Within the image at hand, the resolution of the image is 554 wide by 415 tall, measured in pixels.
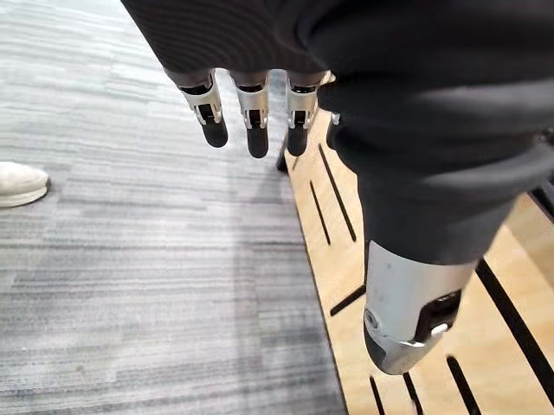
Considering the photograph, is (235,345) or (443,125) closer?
(443,125)

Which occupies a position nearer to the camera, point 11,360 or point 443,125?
point 443,125

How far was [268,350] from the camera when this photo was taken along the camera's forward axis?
0.651 meters

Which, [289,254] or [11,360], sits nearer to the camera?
[11,360]

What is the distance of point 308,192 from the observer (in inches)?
31.22

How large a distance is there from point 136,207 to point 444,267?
82.6 centimetres

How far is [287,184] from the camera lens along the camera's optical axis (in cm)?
98.0

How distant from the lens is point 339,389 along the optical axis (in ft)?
2.054

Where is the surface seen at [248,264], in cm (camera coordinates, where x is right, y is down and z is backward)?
(-10.5, 14.3, -76.3)

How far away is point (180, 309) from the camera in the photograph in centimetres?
64.4

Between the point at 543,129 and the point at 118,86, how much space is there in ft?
4.049

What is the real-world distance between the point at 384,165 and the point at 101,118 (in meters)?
1.089

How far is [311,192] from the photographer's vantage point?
78.1 cm

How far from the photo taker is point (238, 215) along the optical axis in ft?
2.760

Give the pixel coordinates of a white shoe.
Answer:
(17, 183)

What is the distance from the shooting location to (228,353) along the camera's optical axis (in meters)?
0.623

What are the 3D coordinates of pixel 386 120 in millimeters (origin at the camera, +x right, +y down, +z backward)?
(21, -20, -54)

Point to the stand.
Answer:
[346,264]

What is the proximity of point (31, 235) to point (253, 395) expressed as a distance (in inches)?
25.46
